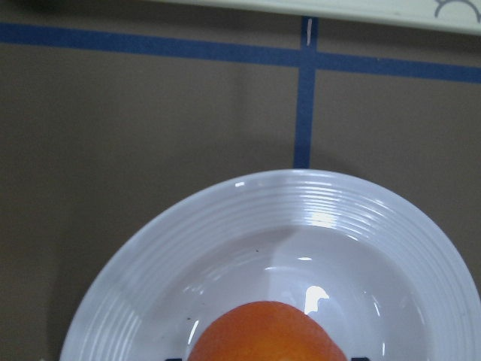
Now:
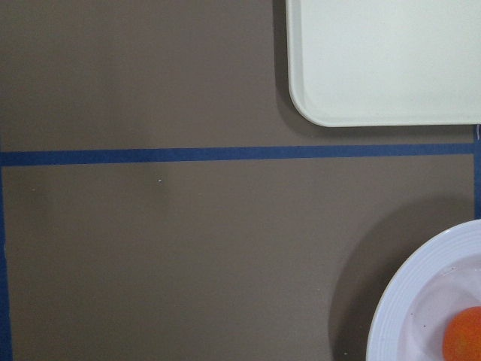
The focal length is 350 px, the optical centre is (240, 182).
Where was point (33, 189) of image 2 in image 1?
out of view
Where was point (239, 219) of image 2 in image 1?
out of view
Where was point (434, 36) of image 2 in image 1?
out of view
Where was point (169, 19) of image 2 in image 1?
out of view
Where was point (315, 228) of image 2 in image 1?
out of view
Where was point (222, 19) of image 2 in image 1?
out of view
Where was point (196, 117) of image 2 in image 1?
out of view
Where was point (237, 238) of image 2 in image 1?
out of view
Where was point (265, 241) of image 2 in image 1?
out of view
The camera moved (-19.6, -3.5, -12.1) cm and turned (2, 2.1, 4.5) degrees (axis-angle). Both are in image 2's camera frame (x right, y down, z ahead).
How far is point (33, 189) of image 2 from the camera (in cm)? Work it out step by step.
Match in image 1: out of view, so can't triangulate
Depth ≈ 24.8 cm
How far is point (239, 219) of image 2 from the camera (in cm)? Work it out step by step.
Match in image 1: out of view, so can't triangulate
Depth ≈ 27.7 cm
